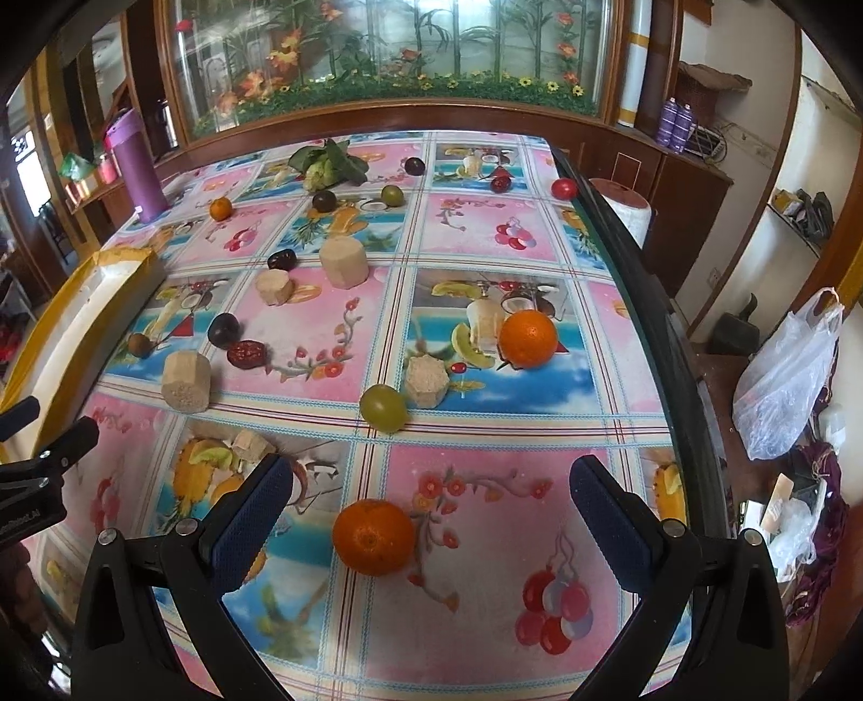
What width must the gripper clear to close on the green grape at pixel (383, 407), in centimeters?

2.7 centimeters

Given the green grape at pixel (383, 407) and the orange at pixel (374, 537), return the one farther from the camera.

the green grape

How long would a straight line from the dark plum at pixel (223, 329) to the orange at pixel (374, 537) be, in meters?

0.177 meters

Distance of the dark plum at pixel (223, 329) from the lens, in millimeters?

203 millimeters

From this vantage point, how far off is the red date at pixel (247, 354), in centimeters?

19.4 centimeters

